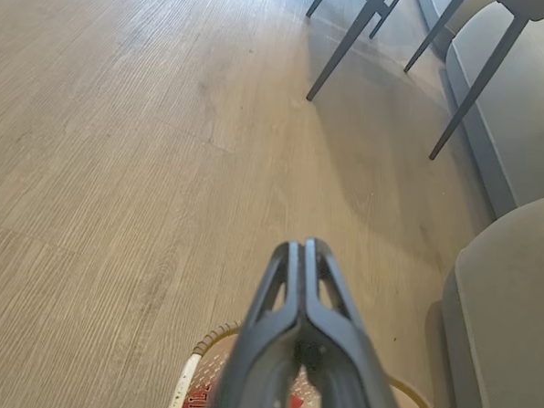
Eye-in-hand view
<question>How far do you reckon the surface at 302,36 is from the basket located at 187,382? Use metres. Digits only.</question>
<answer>1.169</answer>
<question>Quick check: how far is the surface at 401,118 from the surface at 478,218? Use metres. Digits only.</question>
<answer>0.371</answer>
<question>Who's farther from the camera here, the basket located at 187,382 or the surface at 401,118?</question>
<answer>surface at 401,118</answer>
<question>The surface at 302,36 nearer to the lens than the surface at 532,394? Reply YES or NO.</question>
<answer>NO.</answer>
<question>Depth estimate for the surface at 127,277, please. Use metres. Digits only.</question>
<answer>0.605</answer>
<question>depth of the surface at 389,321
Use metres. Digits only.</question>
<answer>0.744</answer>
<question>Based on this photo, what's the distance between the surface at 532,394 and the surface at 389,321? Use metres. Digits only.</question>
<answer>0.261</answer>
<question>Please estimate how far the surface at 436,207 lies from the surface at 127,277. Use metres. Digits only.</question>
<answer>0.740</answer>
